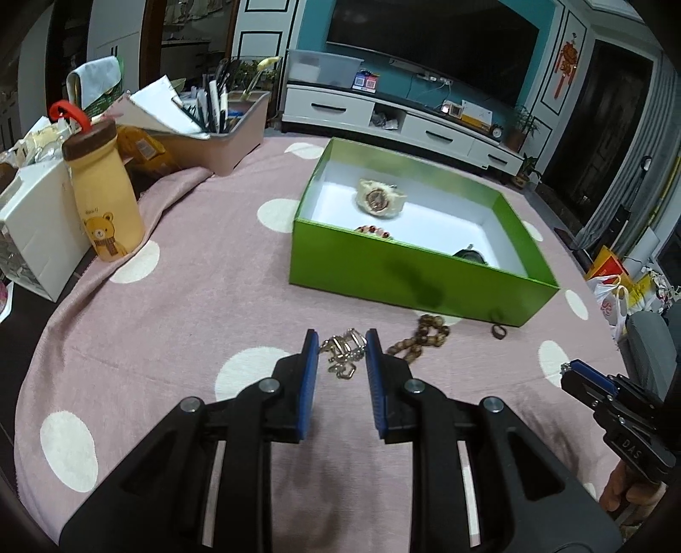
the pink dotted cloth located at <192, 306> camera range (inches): 7.8
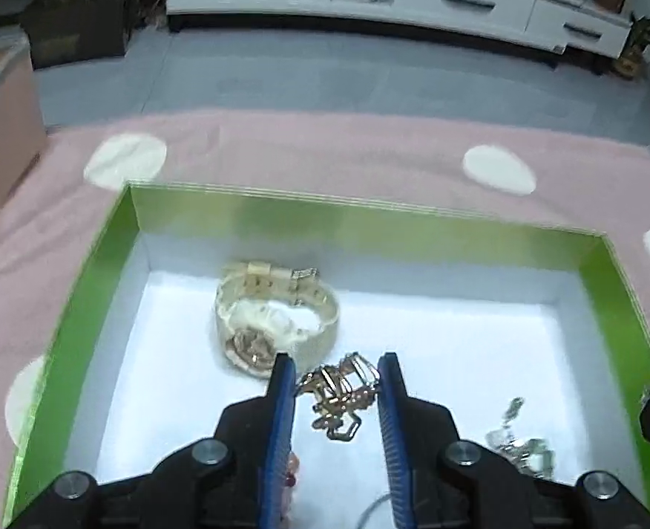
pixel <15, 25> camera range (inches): 62.3
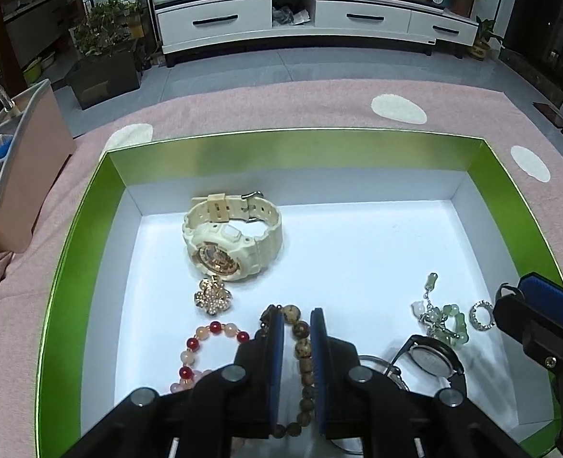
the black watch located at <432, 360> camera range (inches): 5.4
